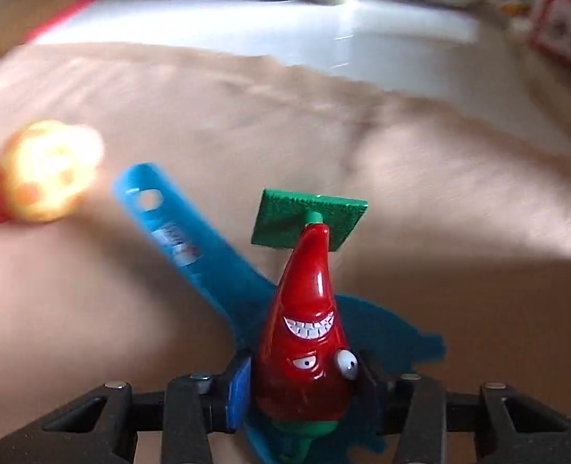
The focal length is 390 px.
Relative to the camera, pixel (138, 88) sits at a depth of 30.8 cm.
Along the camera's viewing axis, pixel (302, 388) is 11.2 cm out.
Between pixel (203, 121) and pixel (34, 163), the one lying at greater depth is pixel (203, 121).
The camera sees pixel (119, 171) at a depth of 24.8 cm.
